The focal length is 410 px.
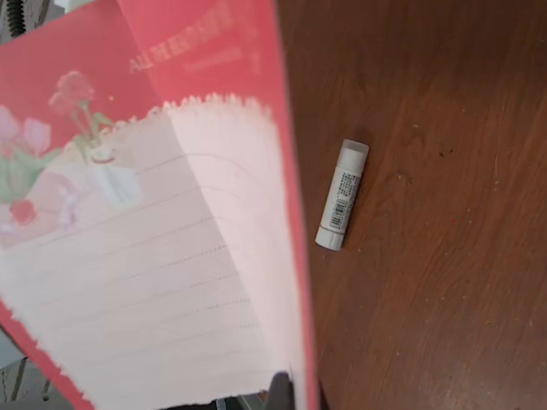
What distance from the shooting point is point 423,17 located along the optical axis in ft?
1.178

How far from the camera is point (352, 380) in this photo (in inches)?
14.84

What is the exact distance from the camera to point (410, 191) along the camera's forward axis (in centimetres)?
35.2

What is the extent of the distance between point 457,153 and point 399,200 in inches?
2.50

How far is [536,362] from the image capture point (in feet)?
0.865

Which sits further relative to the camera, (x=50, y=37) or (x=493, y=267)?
(x=493, y=267)

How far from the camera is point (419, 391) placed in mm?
325

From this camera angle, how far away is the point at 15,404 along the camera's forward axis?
0.405 m

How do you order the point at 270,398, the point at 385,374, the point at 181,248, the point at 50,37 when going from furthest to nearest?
the point at 385,374 → the point at 181,248 → the point at 50,37 → the point at 270,398

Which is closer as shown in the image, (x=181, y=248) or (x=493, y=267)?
(x=181, y=248)

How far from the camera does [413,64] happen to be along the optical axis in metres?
0.363

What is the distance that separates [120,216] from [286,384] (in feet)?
0.233

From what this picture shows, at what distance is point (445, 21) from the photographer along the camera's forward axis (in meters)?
0.340

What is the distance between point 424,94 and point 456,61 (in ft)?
0.121

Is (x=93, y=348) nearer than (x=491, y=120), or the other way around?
(x=93, y=348)

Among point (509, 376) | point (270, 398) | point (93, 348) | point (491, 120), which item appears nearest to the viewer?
point (270, 398)

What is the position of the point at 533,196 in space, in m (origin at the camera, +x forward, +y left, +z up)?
(0.273, -0.176, 0.006)

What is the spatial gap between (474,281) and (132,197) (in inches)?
10.23

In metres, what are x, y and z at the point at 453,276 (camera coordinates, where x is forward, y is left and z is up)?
(0.313, -0.136, -0.049)

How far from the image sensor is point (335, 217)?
387mm

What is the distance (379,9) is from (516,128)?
0.191 m

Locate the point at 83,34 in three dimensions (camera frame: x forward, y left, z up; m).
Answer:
(0.108, 0.050, 0.043)

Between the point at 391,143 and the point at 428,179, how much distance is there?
53 mm
